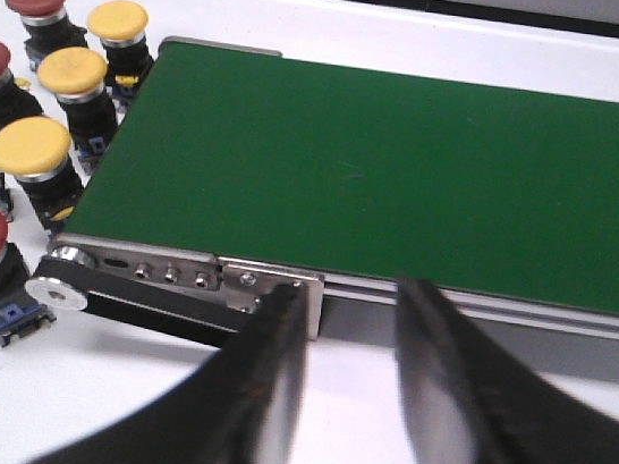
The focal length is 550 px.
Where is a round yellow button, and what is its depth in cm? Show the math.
Pixel: (116, 20)
Edges: (88, 20), (147, 20)
Size in the image = 147 − 88 = 59 px
Real size ≈ 3.7 cm
Depth = focal length × real size ÷ size in the image = 550 × 3.7 ÷ 59 = 34.5 cm
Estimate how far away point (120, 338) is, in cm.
30.6
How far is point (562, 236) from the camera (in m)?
0.28
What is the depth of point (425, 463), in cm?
9.7
